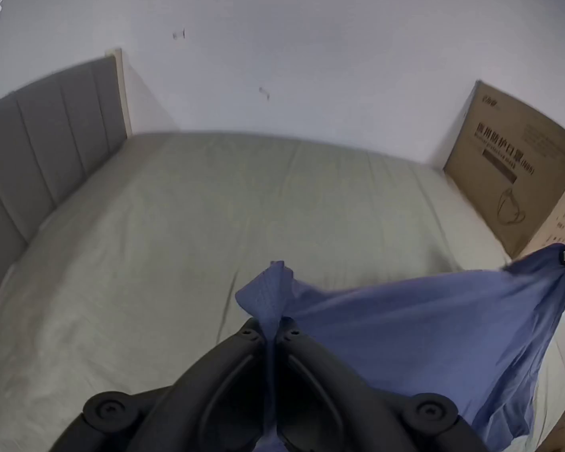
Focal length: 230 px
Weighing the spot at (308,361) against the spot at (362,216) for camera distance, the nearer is the spot at (308,361).
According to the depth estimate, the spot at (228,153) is 71 cm from the camera.
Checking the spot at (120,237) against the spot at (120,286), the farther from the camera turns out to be the spot at (120,237).
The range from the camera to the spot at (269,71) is 71 cm.
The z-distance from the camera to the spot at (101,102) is 55 cm.
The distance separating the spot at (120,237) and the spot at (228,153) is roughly 44 cm.
